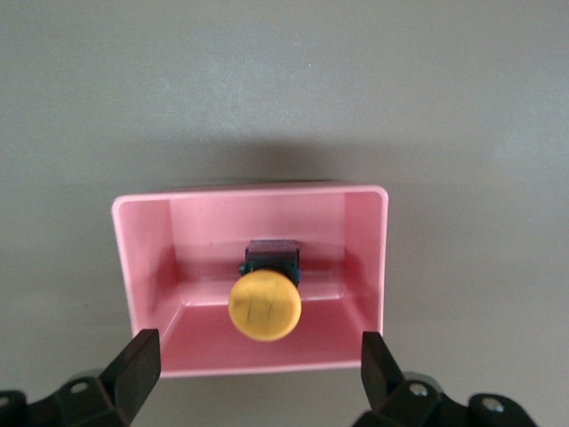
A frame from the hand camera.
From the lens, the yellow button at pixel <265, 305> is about 18 cm away.
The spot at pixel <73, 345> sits 27 cm from the camera.
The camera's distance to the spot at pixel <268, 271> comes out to 19 cm.
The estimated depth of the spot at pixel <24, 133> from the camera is 23 cm.
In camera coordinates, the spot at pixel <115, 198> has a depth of 25 cm.
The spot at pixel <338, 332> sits 24 cm from the camera.
